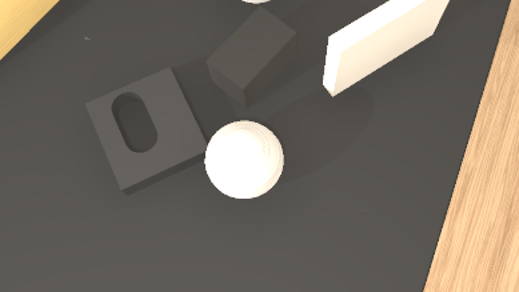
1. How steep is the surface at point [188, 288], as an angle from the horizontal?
0 deg
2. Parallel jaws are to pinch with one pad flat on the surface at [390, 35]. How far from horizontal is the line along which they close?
0 deg
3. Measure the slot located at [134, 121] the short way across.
0.025 meters
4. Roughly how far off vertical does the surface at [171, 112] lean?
90 deg
